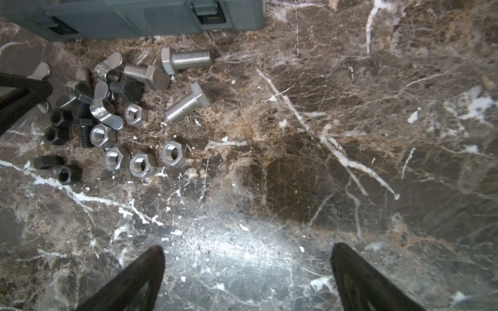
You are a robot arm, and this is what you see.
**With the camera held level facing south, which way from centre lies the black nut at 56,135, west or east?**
east

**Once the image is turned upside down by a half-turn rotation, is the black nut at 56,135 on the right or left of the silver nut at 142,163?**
right

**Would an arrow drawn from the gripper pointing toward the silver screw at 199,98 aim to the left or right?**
left

